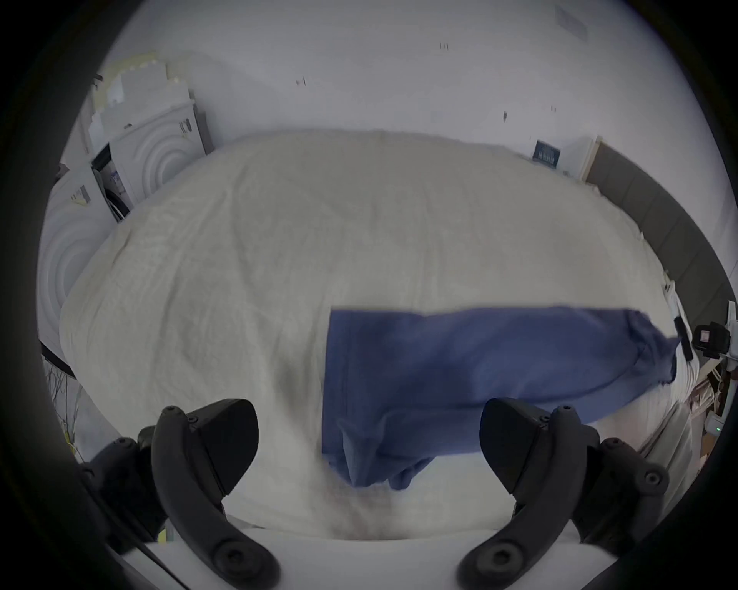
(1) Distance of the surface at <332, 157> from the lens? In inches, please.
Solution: Its depth is about 18.8in.
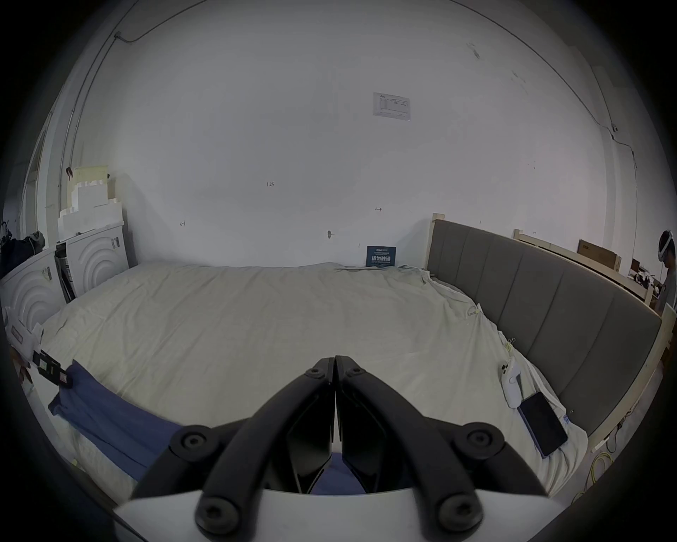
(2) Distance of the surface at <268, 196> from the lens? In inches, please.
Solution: Its depth is about 40.8in.
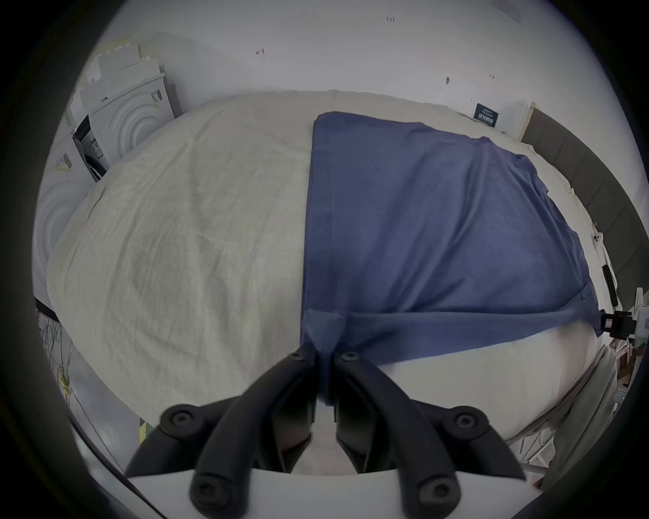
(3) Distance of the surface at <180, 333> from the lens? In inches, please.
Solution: Its depth is about 4.7in.
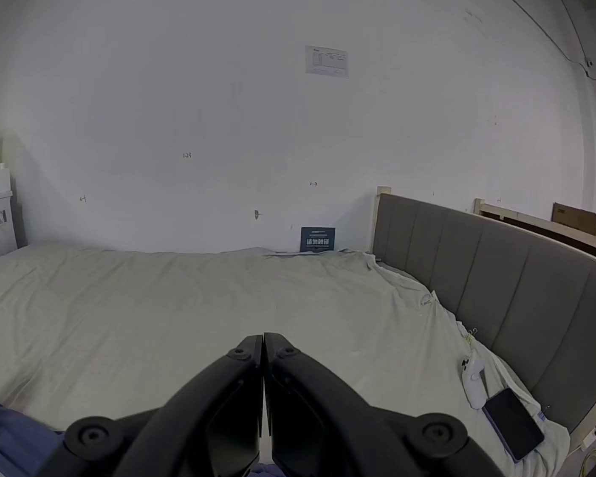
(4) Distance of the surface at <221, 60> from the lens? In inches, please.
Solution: Its depth is about 36.0in.
